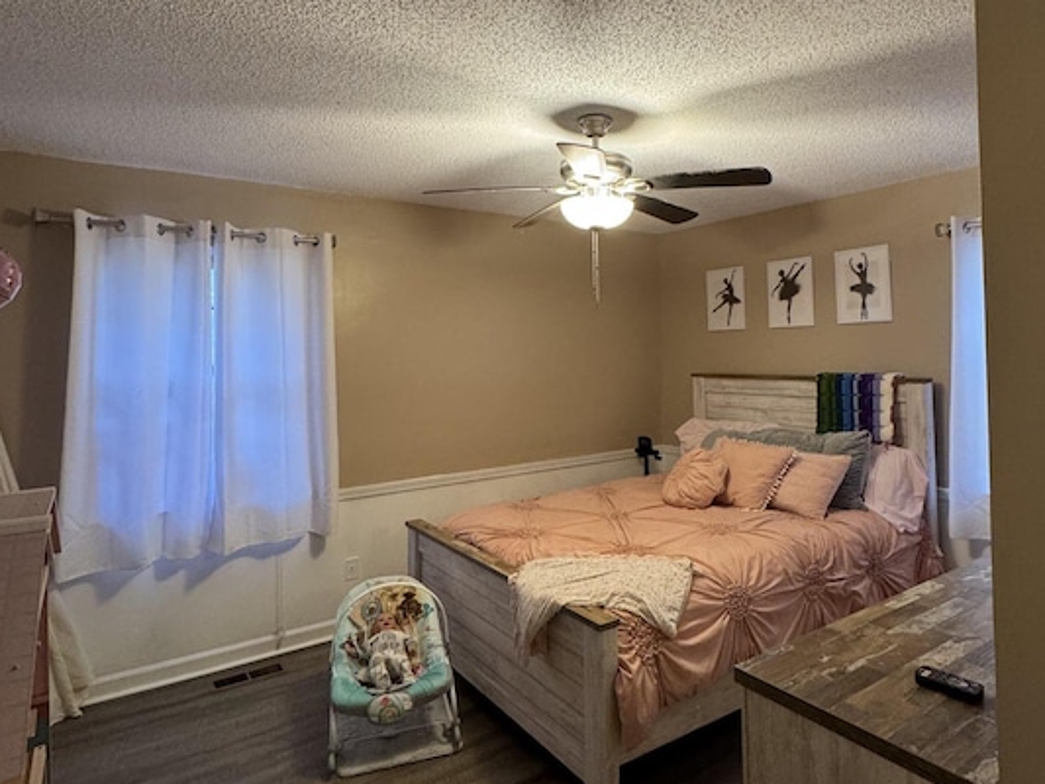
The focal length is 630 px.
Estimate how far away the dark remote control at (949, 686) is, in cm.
108.7
